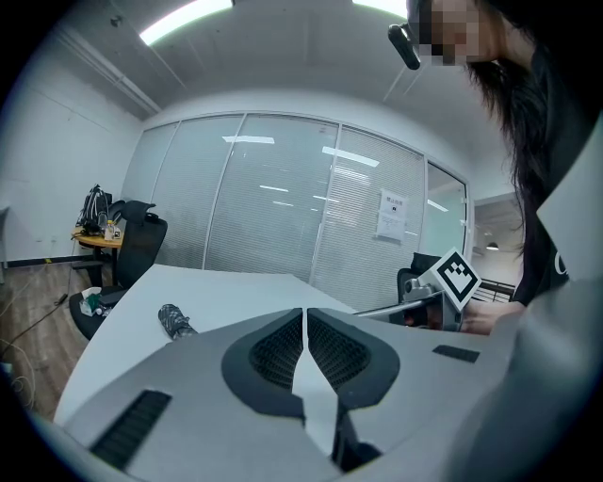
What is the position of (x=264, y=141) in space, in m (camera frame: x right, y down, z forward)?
(-0.400, -1.032, 1.283)

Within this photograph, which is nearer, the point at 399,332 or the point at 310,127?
the point at 399,332

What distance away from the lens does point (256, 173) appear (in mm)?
1283

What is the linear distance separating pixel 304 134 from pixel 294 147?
0.20m

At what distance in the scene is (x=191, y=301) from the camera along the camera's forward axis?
1.464ft

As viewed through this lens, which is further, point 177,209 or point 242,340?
point 177,209

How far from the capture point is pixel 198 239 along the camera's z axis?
4.188 feet

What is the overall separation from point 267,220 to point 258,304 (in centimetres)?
84.8

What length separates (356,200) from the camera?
1.29 m

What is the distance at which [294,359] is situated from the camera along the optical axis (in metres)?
0.08

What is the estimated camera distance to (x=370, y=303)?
128.3 cm

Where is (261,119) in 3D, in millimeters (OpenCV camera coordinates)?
(-464, -1371, 1283)

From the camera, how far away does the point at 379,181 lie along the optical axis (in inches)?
50.64

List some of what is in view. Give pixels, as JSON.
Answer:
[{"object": "umbrella", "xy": [175, 322]}]

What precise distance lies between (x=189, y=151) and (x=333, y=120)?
1710mm

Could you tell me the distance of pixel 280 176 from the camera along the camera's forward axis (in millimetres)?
1284

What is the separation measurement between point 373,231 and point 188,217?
190.5 cm
